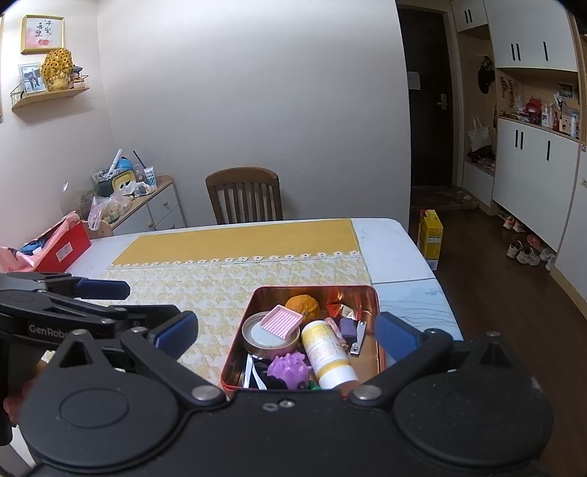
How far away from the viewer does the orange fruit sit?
14.8 inches
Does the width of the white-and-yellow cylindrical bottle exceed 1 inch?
yes
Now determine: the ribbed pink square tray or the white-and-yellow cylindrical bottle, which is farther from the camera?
the ribbed pink square tray
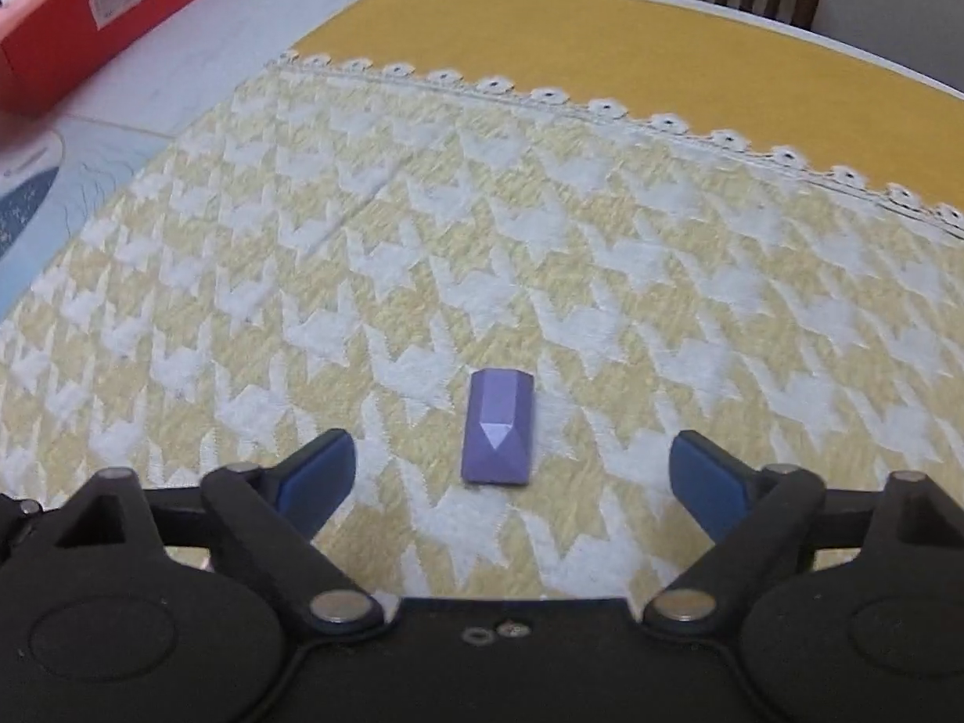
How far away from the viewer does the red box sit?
15.7 inches
